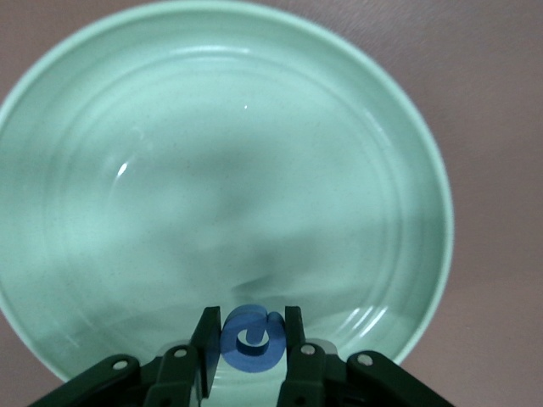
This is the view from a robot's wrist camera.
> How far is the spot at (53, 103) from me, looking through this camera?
0.13 m.
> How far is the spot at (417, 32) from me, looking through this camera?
0.13 m.
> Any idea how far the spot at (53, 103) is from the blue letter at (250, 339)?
0.13 m.
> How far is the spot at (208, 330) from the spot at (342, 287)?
0.07 m.
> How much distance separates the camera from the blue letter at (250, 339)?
0.15 m.
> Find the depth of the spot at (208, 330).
0.14 m.
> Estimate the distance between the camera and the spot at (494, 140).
0.15 m.
